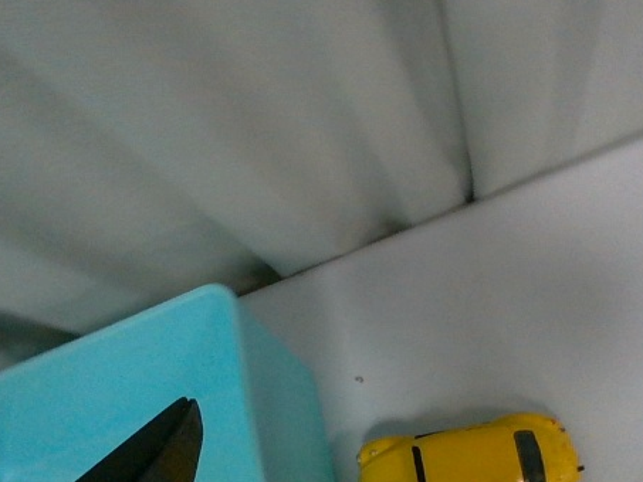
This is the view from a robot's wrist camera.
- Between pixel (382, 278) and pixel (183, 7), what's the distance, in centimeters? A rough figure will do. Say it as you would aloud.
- Twenty centimetres.
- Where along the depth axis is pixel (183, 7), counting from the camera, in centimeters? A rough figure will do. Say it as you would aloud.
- Eighteen centimetres.
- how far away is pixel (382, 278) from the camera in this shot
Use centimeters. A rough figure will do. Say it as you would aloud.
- Thirty-four centimetres.
